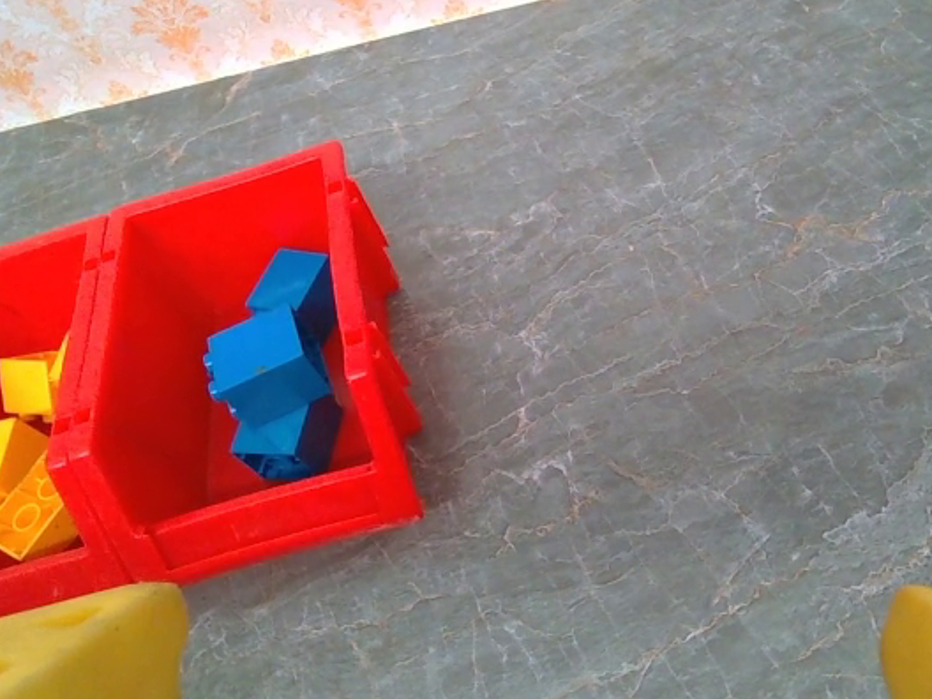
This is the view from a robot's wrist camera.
[request] If a vertical line swept across the image from right to left, which would it hit last: the orange lego near (30, 525) or the blue lego near (286, 449)?
[reply] the orange lego
[request] Would a robot be mistaken if it reported that the small blue brick near (267, 369) appears right of the orange lego near (30, 525) in the camera image?
[reply] no
